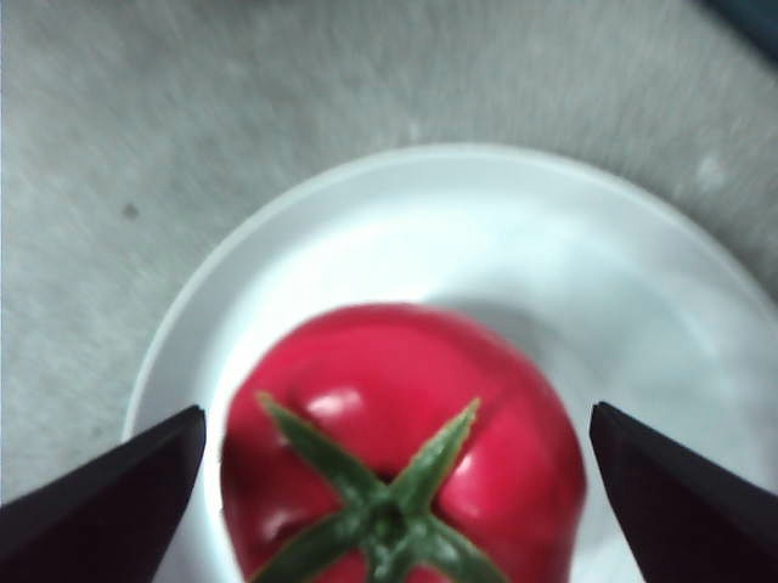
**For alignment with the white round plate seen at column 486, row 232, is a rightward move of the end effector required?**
Yes.

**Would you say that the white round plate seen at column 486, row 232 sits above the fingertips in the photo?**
Yes.

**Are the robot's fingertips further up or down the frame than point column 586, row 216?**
In the frame, the robot's fingertips appear further down.

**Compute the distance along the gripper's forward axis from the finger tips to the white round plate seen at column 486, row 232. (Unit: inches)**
It's 2.1 in.

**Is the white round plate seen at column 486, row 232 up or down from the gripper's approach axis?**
In the tool frame, the vertical direction toward the white round plate seen at column 486, row 232 is up.

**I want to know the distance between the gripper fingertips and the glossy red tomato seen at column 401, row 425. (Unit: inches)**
About 1.0 in from the glossy red tomato seen at column 401, row 425.

